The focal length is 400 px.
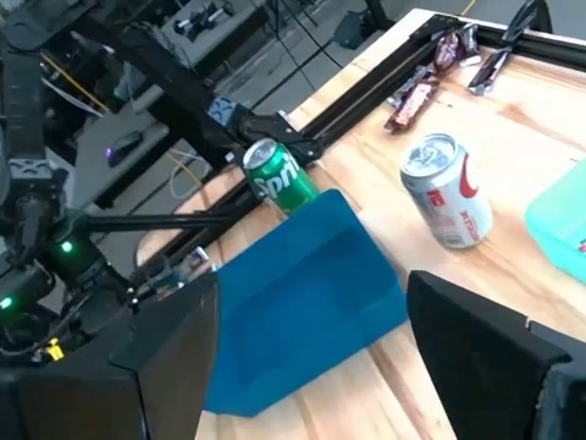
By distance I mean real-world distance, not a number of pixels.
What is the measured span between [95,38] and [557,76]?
58.2cm

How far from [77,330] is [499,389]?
0.53 m

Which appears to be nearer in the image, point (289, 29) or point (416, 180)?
point (416, 180)

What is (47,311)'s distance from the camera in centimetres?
48.7

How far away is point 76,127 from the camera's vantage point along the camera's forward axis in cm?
340.9

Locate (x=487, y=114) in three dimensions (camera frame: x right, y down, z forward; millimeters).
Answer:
(260, -141, 534)

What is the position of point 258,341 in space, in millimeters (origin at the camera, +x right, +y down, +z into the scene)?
(-46, 160, 521)

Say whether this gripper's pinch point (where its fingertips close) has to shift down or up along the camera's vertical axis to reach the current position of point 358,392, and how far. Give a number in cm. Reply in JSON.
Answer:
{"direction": "down", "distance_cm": 15.9}

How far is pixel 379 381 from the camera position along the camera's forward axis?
0.40m

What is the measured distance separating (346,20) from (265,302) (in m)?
2.82

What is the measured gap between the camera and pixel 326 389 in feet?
1.40

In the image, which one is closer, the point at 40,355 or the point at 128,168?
the point at 40,355

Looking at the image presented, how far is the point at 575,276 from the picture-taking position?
14.19 inches

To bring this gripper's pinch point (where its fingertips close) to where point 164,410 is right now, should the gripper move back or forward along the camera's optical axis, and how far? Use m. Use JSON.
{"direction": "back", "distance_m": 0.042}

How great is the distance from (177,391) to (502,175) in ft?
1.58

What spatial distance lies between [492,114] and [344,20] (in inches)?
106.09

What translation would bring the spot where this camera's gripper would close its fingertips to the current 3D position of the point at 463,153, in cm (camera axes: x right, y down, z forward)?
(14.9, -8.0, 25.7)

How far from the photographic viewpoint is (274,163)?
0.54 m

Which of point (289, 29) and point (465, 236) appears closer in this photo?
point (465, 236)

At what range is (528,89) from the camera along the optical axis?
20.46 inches

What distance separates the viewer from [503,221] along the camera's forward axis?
1.414 feet

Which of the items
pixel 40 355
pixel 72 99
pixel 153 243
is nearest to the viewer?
pixel 40 355

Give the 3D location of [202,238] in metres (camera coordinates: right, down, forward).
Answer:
(-0.166, 0.034, 0.716)

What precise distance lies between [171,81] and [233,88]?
3.21 metres

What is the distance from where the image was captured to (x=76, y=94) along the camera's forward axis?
2.64 m

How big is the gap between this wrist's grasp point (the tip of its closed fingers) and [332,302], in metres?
0.39

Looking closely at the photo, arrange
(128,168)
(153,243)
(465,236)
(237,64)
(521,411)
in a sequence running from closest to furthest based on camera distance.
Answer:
(521,411) → (465,236) → (153,243) → (128,168) → (237,64)
